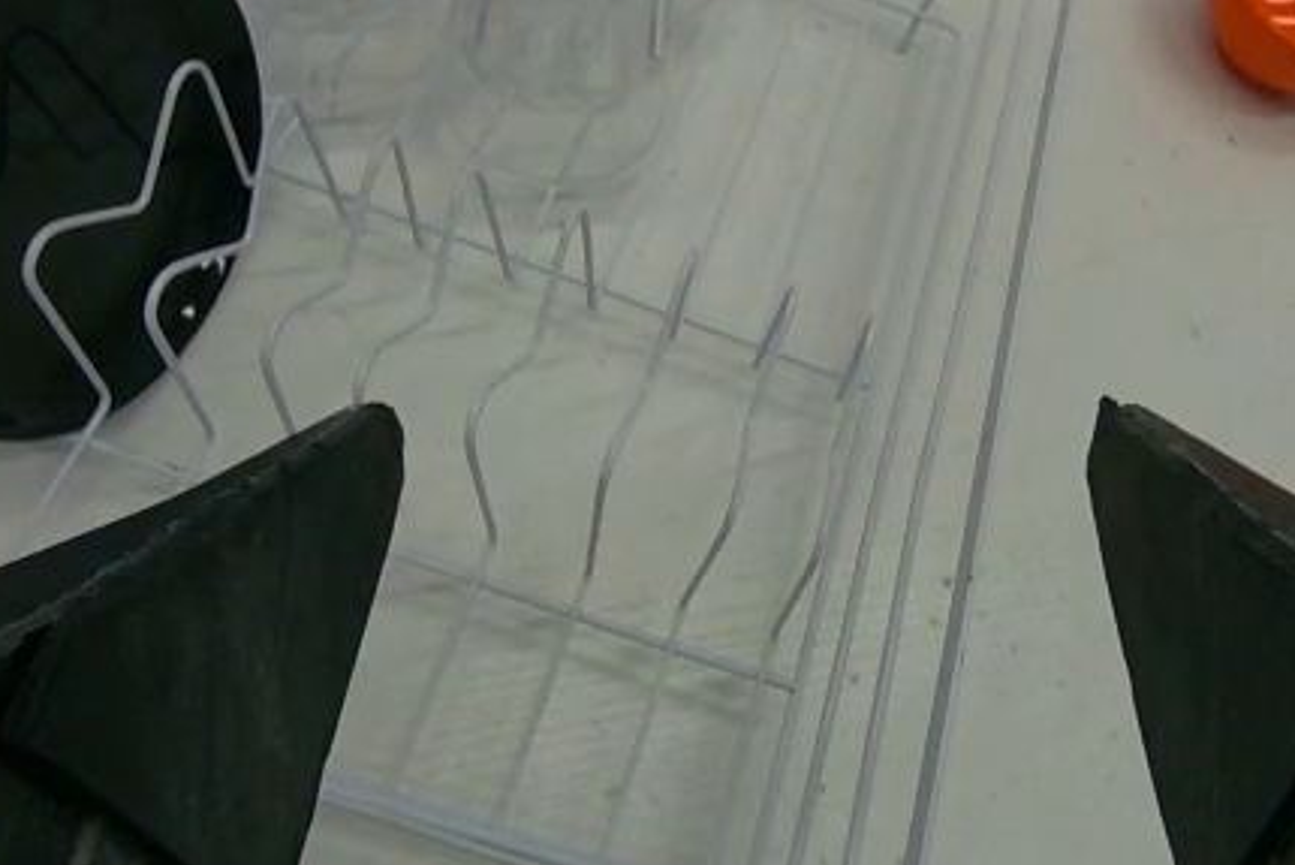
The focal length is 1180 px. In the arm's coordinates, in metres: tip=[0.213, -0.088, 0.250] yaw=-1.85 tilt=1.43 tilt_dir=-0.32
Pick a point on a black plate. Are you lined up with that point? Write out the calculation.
Black plate: at (7, 91)
Going straight down, the gripper lands at: (545, 821)
Gap right in the picture ≈ -0.163 m
Gap up in the picture ≈ 0.148 m
Picture right, in the arm's axes = (cos(yaw), sin(yaw)) = (cos(-1.85), sin(-1.85)) = (-0.276, -0.961)
Picture up, in the arm's axes = (-sin(yaw), cos(yaw)) = (0.961, -0.276)
Move = gap right × picture right + gap up × picture up = -0.163 × (-0.276, -0.961) + 0.148 × (0.961, -0.276) = (0.187, 0.116) m
Goal = tip + move = (0.213, -0.088) + (0.187, 0.116) = (0.400, 0.028) m
Length of the move = √(0.187² + 0.116²) = 0.220 m
Lined up (within 0.02 m)? 0.220 ≥ 0.02, so no
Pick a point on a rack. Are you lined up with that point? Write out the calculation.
Rack: at (697, 399)
Going straight down, the gripper lands at: (545, 821)
Gap right in the picture ≈ 0.039 m
Gap up in the picture ≈ 0.141 m
Picture right, in the arm's axes = (cos(yaw), sin(yaw)) = (cos(-1.85), sin(-1.85)) = (-0.276, -0.961)
Picture up, in the arm's axes = (-sin(yaw), cos(yaw)) = (0.961, -0.276)
Move = gap right × picture right + gap up × picture up = 0.039 × (-0.276, -0.961) + 0.141 × (0.961, -0.276) = (0.125, -0.076) m
Goal = tip + move = (0.213, -0.088) + (0.125, -0.076) = (0.338, -0.164) m
Length of the move = √(0.125² + (-0.076)²) = 0.146 m
Lined up (within 0.02 m)? 0.146 ≥ 0.02, so no
